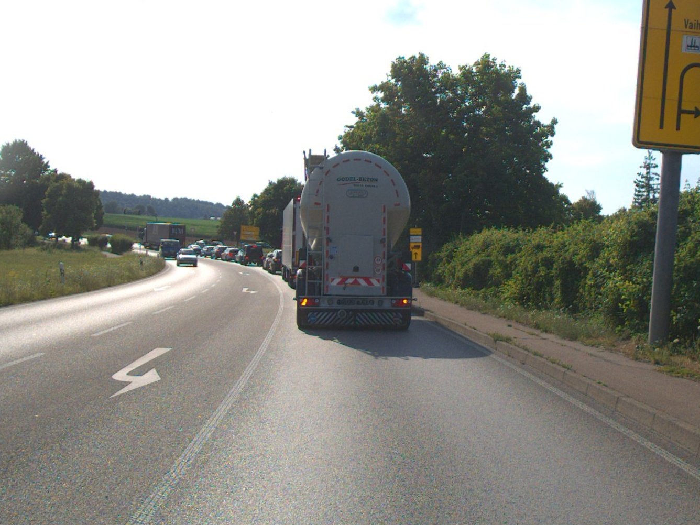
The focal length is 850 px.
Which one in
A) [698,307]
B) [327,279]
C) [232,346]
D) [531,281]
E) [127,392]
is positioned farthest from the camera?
[531,281]

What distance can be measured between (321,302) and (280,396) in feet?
28.1

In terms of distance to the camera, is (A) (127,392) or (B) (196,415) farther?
(A) (127,392)

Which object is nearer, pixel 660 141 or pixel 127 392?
pixel 127 392

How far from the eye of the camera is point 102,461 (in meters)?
6.43

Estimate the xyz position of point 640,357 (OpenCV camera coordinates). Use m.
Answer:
(4.27, 1.33, 12.28)

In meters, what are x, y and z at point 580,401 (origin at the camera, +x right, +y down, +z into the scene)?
(2.56, 1.47, 9.28)

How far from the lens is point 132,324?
18150mm

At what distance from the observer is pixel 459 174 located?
42.9 m

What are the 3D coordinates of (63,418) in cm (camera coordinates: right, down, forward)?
(-266, 138, 801)

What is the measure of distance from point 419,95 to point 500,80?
500 centimetres

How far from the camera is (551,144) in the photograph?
160ft

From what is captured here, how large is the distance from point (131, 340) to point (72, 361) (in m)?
3.16

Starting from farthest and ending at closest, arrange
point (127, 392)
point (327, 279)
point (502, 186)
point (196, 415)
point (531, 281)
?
1. point (502, 186)
2. point (531, 281)
3. point (327, 279)
4. point (127, 392)
5. point (196, 415)

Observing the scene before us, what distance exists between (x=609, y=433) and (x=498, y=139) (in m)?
39.8

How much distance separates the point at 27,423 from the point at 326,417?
2.68 metres

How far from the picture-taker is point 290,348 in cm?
1442

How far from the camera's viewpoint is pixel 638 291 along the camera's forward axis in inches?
588

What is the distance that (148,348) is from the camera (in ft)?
45.7

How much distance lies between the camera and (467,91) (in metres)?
47.0

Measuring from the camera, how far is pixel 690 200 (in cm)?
1583

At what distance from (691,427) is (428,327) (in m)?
12.3

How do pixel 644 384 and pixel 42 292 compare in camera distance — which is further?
pixel 42 292
